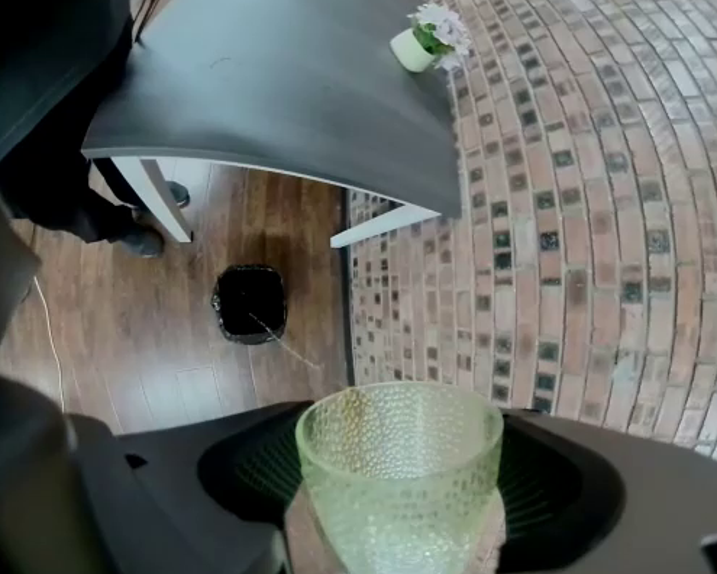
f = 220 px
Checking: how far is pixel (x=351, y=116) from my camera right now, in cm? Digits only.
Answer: 38.9
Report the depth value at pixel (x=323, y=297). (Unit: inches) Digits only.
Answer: 47.4
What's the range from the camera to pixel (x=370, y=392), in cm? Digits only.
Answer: 9.9
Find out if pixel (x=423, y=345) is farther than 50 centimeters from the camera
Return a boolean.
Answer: True
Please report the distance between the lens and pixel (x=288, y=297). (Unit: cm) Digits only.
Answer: 112.2
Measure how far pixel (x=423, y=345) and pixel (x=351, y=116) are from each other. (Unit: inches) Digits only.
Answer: 27.5
